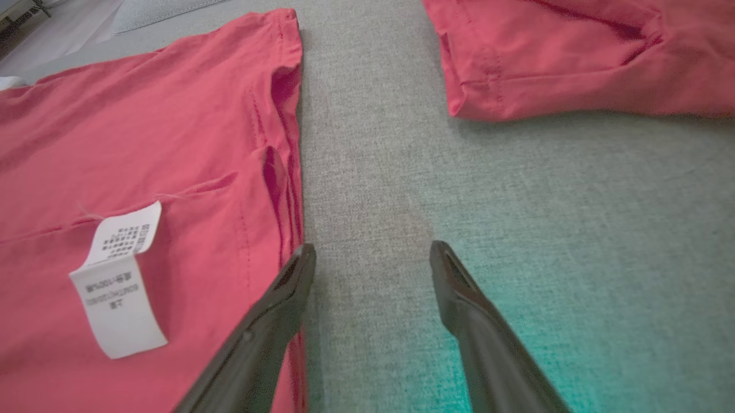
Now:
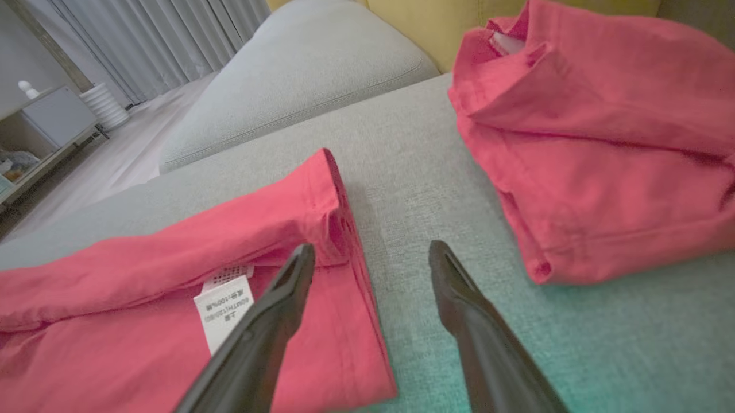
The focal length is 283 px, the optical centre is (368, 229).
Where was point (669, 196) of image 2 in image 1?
[583, 53]
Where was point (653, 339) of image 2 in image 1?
[537, 168]
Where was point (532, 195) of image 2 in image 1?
[465, 38]
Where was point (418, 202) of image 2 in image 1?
[370, 58]
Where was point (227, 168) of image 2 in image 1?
[182, 24]
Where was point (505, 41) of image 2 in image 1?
out of view
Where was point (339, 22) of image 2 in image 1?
out of view
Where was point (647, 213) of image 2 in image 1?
[559, 63]
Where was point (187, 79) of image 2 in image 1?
out of view
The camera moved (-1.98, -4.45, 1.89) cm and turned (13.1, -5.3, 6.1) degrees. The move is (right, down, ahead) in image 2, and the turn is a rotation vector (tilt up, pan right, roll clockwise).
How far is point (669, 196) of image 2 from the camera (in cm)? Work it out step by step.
Same point in image 1: (583, 53)
Lens distortion: too large to triangulate
Estimated depth ≈ 10.3 cm
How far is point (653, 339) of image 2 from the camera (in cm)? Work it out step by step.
Same point in image 1: (537, 168)
Lens distortion: too large to triangulate
Estimated depth ≈ 9.3 cm
